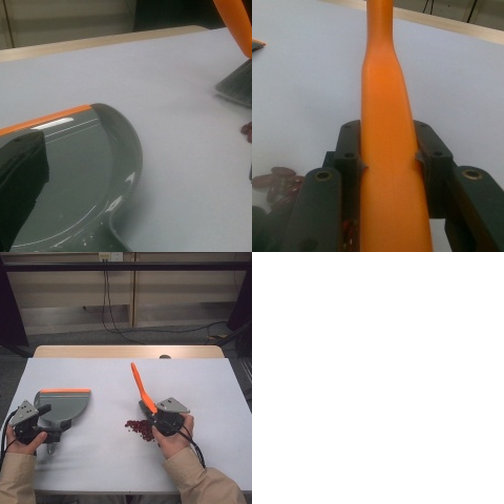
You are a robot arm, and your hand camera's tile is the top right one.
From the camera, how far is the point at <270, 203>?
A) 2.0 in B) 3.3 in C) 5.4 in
C) 5.4 in
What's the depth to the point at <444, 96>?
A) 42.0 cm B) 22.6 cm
B) 22.6 cm
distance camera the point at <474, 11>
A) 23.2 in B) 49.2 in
B) 49.2 in
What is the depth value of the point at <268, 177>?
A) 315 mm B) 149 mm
B) 149 mm
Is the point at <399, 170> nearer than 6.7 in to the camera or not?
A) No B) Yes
B) Yes
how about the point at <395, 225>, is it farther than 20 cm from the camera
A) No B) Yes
A) No
